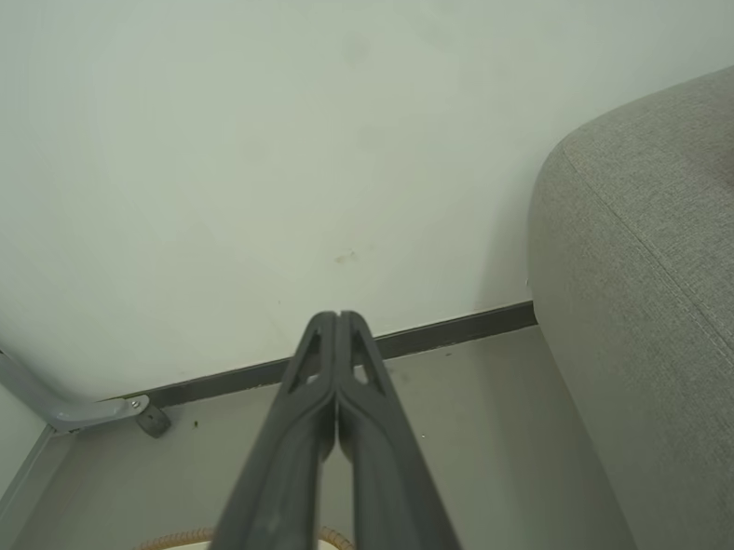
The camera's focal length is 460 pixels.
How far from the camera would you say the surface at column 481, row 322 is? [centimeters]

70.8 centimeters

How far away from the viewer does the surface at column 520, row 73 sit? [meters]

0.509 meters

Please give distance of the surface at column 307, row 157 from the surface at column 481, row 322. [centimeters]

35.7 centimeters

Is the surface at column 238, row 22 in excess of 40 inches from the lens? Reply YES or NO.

NO

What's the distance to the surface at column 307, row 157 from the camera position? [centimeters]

57.2 centimeters

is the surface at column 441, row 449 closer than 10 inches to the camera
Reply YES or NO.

NO

